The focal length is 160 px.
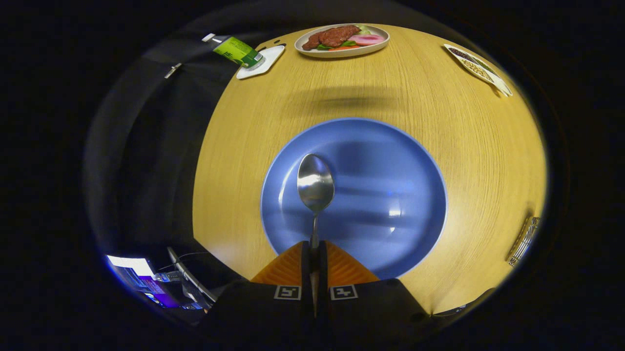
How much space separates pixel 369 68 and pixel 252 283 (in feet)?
1.037

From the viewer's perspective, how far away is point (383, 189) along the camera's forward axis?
15.7 cm

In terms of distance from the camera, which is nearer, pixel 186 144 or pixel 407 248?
pixel 407 248

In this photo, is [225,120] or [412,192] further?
[225,120]

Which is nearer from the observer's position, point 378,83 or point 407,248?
point 407,248

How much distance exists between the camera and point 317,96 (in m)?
0.211

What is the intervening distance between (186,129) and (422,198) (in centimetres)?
87.6

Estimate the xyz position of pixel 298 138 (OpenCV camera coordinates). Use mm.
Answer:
(-20, -57, 174)

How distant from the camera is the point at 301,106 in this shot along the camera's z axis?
221 millimetres

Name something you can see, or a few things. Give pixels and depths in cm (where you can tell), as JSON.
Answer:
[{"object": "white coaster", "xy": [273, 58]}, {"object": "spoon", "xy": [315, 183], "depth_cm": 17.4}, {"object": "green bottle", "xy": [237, 50]}, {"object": "blue plate", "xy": [400, 161], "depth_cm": 14.7}, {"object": "patterned dish", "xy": [478, 66]}, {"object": "wire cutlery holder", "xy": [523, 240]}]

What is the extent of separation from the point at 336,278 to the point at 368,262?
9.3 centimetres

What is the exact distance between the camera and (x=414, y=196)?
14.1 cm

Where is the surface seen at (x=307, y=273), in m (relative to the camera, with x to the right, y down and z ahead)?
(-0.005, 0.067, 0.086)

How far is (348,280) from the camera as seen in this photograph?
0.251 ft

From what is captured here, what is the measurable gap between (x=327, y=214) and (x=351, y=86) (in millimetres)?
208

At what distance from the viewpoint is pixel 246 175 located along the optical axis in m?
0.251

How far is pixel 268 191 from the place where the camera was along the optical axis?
19.0cm

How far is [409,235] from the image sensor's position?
0.453ft
